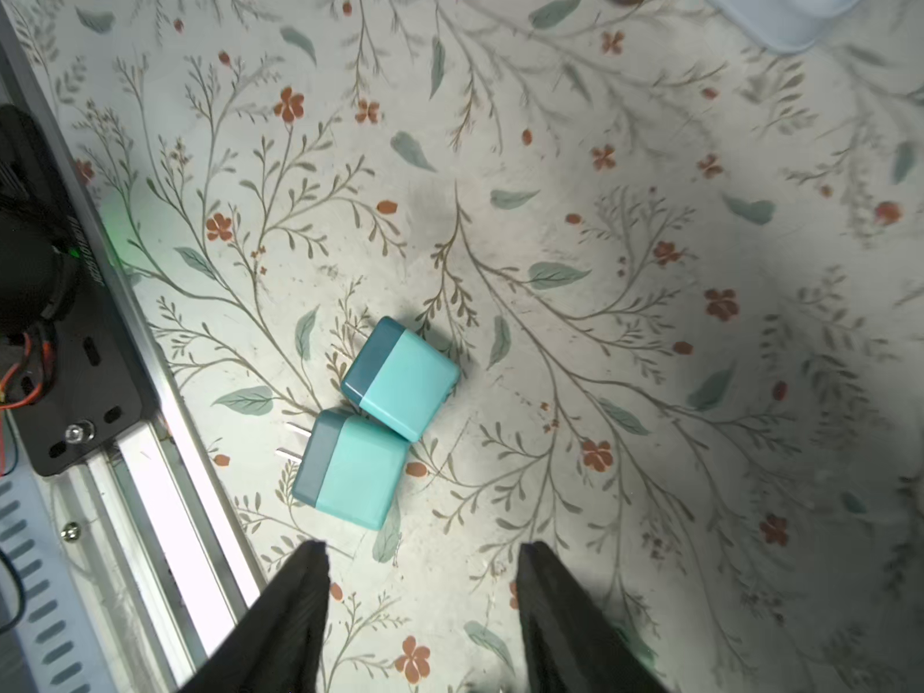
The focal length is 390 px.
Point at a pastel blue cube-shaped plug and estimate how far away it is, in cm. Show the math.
Position in the image: (400, 379)
Edge pixels: (359, 352), (440, 406)
Span in the image = √((440 - 359)² + (406 - 352)²) = 97 px
Real span ≈ 4.4 cm
Distance = focal length × real span / span in the image = 390 × 4.4 / 97 = 17.7 cm
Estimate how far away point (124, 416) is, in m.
0.207
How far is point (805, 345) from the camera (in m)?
0.195
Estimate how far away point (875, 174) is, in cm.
19.9
